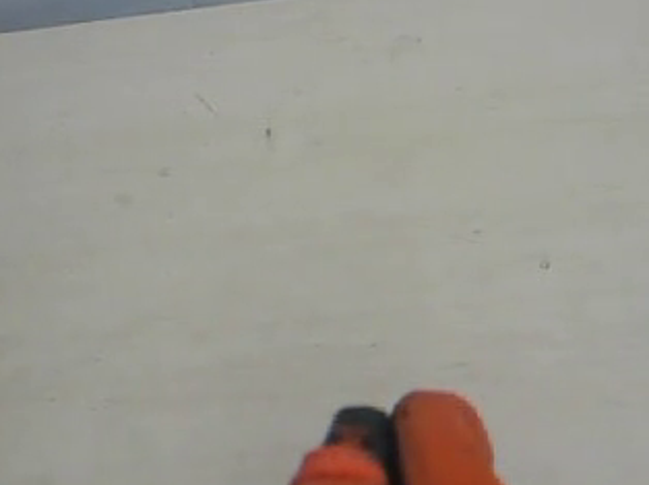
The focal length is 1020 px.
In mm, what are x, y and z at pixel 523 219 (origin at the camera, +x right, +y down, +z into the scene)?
(85, -10, 428)

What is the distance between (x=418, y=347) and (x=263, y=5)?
33.8 cm

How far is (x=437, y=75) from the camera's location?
21.21 inches

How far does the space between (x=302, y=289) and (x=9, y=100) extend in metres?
0.269

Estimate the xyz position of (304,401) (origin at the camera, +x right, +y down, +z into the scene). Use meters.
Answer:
(-0.007, 0.057, 0.366)

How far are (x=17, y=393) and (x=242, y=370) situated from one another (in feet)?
0.283

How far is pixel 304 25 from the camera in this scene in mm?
615

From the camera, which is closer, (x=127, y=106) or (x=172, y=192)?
(x=172, y=192)

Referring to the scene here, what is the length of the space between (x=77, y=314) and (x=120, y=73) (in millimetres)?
217

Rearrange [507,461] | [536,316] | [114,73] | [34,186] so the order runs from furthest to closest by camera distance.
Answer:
[114,73]
[34,186]
[536,316]
[507,461]

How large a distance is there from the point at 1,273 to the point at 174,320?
0.096m

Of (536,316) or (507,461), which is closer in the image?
(507,461)

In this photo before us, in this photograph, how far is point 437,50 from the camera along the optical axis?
22.13 inches

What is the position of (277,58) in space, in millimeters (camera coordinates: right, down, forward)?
(-27, -106, 584)

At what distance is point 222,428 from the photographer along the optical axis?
36.3 cm

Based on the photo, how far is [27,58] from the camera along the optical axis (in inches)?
25.07

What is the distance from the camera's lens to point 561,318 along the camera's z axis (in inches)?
14.83

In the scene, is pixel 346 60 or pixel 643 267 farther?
pixel 346 60

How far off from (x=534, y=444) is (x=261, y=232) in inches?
6.63

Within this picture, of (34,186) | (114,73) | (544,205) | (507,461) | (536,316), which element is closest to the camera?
(507,461)

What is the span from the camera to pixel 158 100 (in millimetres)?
568

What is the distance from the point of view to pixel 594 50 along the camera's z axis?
534 millimetres

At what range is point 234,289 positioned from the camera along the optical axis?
0.424 m
